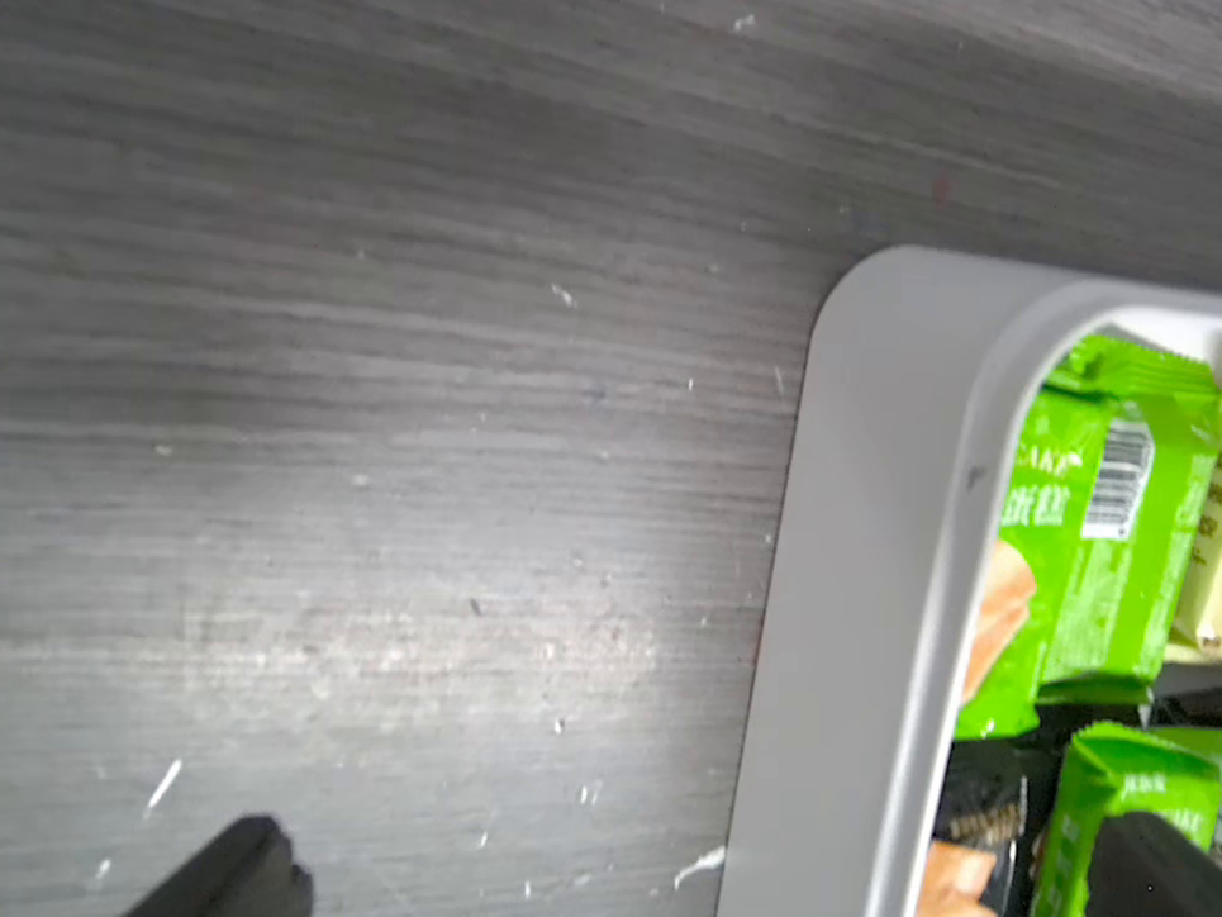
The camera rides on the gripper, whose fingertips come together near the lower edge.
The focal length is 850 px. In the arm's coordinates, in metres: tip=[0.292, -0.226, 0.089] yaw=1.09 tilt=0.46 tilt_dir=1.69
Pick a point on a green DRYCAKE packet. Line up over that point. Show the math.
Green DRYCAKE packet: pixel (1126, 770)
Going straight down, the gripper lands at: (520, 594)
Error right in the image ≈ 0.129 m
Error up in the image ≈ -0.049 m
Image right, in the arm's axes = (cos(yaw), sin(yaw)) = (cos(1.09), sin(1.09)) = (0.462, 0.887)
Image up, in the arm's axes = (-sin(yaw), cos(yaw)) = (-0.887, 0.462)
Move = error right · image right + error up · image up = 0.129 · (0.462, 0.887) + (-0.049) · (-0.887, 0.462) = (0.103, 0.092) m
Target = tip + move = (0.292, -0.226) + (0.103, 0.092) = (0.395, -0.134) m
Length of the move = √(0.103² + 0.092²) = 0.138 m
Lined up before moving (within 0.02 m)? 0.138 ≥ 0.02, so no
